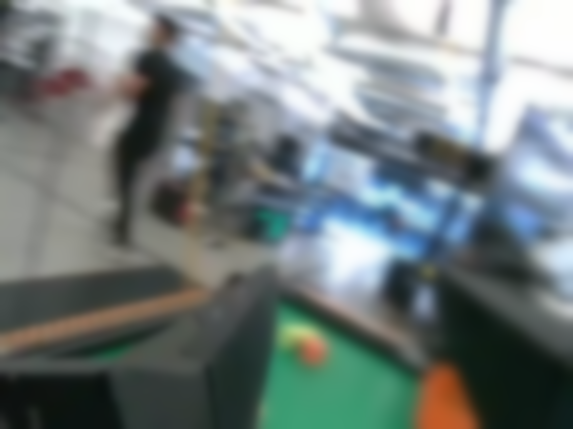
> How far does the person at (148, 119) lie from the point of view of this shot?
about 2.58m
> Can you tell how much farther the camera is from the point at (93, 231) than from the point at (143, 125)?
about 0.46m
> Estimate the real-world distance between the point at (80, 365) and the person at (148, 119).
about 2.76m
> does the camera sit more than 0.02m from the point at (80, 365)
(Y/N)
Y
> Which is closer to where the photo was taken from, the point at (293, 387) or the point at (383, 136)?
the point at (293, 387)
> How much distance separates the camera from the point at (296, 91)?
about 4.81m
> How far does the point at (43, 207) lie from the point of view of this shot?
about 3.14m
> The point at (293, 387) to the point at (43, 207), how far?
about 3.25m
